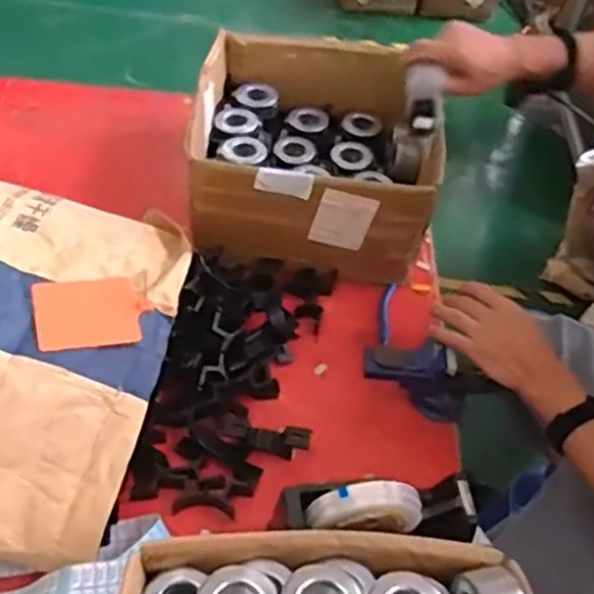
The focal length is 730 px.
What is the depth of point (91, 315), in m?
0.760
